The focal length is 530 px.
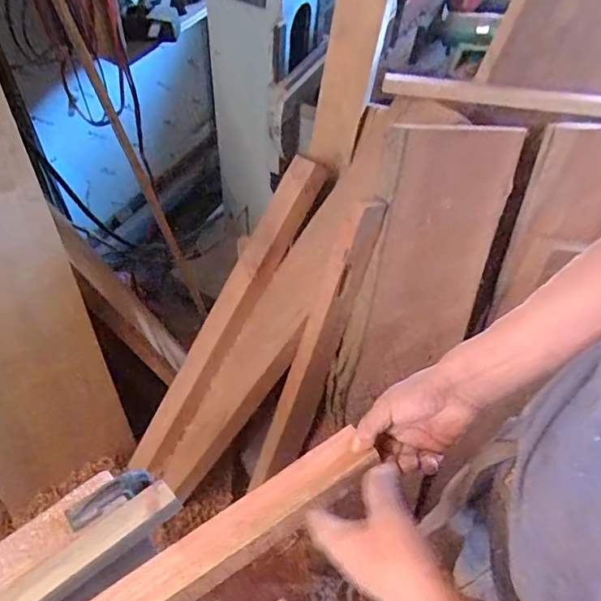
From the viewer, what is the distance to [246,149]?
1.342m

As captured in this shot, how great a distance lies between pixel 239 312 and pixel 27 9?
0.698 meters

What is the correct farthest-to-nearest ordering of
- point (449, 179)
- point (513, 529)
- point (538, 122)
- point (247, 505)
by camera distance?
point (538, 122), point (449, 179), point (247, 505), point (513, 529)

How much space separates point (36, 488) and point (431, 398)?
34.78 inches

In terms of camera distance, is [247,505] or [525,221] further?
[525,221]

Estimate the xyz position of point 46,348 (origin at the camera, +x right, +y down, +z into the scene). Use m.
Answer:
(-0.498, 0.096, 0.964)

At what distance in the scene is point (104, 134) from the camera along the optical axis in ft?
4.768

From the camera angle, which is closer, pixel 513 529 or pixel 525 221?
pixel 513 529

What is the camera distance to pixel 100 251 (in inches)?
56.68

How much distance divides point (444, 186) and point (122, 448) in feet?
2.764

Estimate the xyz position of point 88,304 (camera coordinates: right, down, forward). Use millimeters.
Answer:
(-445, 13, 1043)

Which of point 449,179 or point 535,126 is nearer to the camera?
point 449,179

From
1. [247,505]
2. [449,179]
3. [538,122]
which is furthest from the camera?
[538,122]

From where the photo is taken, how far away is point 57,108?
1287 millimetres

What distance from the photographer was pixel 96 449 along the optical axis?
108.9cm

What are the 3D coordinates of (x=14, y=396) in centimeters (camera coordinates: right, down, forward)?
(-54.8, 18.4, 92.9)

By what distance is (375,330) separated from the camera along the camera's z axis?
90.9cm

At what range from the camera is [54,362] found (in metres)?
0.980

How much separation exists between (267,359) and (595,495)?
2.549 ft

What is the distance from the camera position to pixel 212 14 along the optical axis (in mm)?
1076

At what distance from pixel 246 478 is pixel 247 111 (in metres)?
0.886

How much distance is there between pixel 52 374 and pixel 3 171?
0.383 metres

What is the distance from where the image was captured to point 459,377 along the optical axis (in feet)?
1.747
